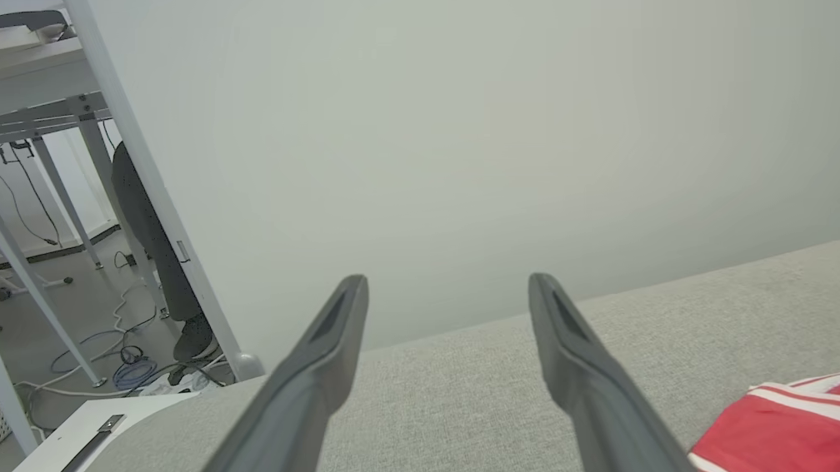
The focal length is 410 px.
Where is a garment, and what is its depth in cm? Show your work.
Position in the image: (184, 308)
Opposite edges: (113, 158), (188, 319)
Span in pixels = √((188 − 113)² + (319 − 158)²) = 178 px
Physical span ≈ 44.1 cm
Depth = focal length × physical span / span in pixels = 410 × 44.1 / 178 = 101.6 cm
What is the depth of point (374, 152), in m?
0.565
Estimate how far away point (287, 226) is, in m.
0.599
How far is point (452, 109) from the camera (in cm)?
55.1
